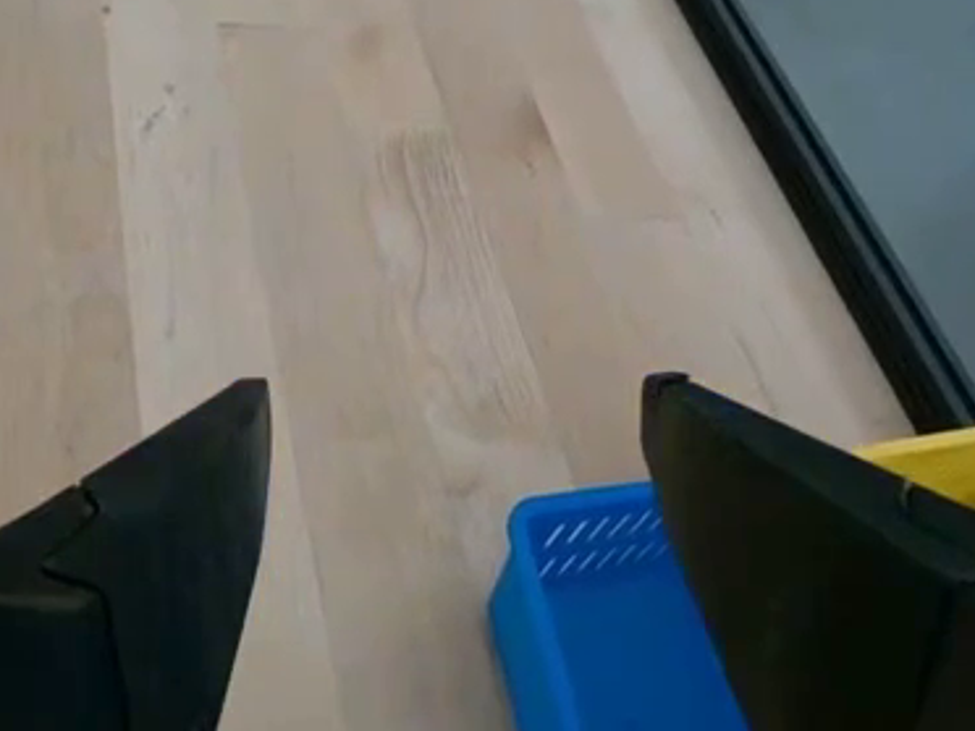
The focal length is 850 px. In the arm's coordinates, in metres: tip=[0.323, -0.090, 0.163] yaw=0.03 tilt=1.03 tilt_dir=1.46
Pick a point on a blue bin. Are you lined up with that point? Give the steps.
Blue bin: at (619, 603)
Spot straight below the gripper: (275, 674)
Gap right in the picture ≈ 0.107 m
Gap up in the picture ≈ 0.026 m
Picture right, in the arm's axes = (cos(yaw), sin(yaw)) = (cos(0.03), sin(0.03)) = (1.000, 0.030)
Picture up, in the arm's axes = (-sin(yaw), cos(yaw)) = (-0.030, 1.000)
Move = gap right × picture right + gap up × picture up = 0.107 × (1.000, 0.030) + 0.026 × (-0.030, 1.000) = (0.106, 0.029) m
New position = tip + move = (0.323, -0.090) + (0.106, 0.029) = (0.429, -0.061) m
Length of the move = √(0.106² + 0.029²) = 0.110 m
Lined up (within 0.02 m)? 0.110 ≥ 0.02, so no
